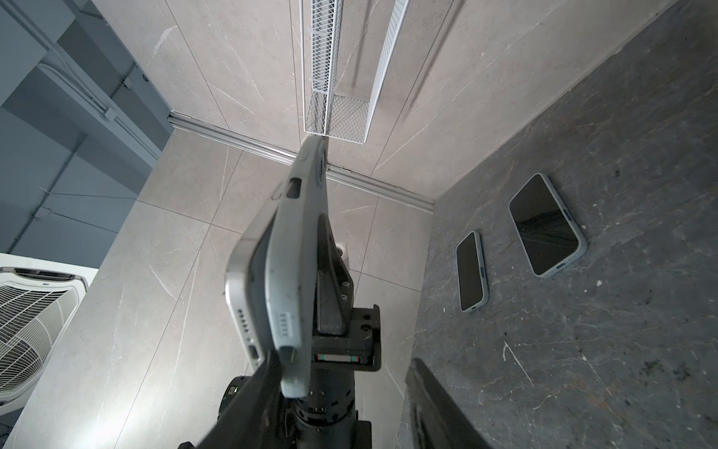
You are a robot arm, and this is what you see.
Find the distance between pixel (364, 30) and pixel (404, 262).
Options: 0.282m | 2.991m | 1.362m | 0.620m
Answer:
0.620m
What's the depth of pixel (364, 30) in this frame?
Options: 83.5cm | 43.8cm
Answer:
43.8cm
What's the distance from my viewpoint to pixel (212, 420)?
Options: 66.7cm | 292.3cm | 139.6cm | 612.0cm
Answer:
66.7cm
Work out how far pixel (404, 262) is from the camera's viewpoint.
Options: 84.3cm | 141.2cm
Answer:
84.3cm
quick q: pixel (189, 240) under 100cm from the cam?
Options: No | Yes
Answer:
Yes
